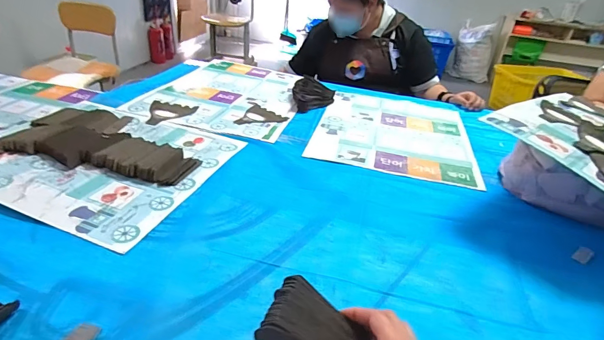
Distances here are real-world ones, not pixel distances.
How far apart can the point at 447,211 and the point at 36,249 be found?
0.644m

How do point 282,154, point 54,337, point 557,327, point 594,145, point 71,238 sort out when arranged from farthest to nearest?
1. point 282,154
2. point 594,145
3. point 71,238
4. point 557,327
5. point 54,337

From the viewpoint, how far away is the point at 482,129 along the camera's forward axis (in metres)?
1.003

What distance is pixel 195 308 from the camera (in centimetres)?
46.1

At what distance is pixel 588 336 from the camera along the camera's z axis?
46.0 centimetres

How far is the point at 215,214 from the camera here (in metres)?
0.607

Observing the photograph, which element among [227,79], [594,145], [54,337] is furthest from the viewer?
[227,79]

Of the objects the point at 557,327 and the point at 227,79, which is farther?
the point at 227,79

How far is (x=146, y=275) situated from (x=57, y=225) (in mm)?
176

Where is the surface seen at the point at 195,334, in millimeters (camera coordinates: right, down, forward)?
(-125, 193, 435)

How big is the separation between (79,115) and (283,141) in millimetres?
459

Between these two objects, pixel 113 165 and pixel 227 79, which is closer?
pixel 113 165

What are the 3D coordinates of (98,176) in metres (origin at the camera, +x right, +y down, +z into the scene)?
(-0.367, 0.012, 0.666)

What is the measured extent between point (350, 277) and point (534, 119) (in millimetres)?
432

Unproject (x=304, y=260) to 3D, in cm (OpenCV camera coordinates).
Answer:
(0.3, 13.1, 53.9)

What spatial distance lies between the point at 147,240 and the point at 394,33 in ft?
3.629

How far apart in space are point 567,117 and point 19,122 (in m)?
1.120

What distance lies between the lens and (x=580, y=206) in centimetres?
64.6

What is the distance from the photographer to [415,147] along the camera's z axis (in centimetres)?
88.4

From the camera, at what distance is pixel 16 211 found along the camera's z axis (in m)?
0.558

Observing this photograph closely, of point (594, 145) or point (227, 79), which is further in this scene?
point (227, 79)

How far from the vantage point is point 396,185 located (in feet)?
2.358

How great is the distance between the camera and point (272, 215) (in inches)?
24.50
